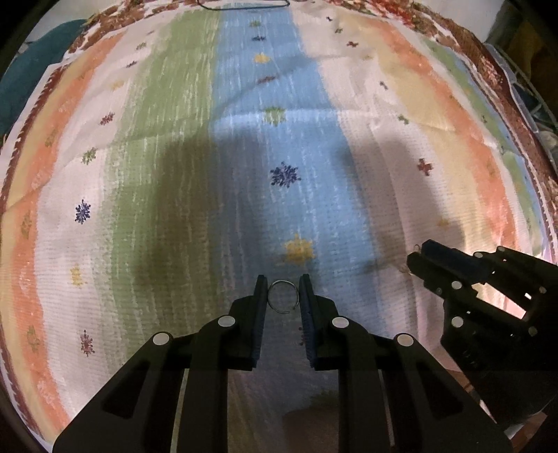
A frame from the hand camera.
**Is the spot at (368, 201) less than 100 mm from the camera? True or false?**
False.

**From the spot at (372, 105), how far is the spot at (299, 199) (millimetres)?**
Approx. 142 mm.

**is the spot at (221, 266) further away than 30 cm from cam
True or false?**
False.

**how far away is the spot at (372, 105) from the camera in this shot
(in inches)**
Approx. 7.3 in.

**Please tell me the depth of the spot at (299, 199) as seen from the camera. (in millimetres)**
Approx. 156 mm.

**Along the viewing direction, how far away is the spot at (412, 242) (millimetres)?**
Approx. 156 mm.

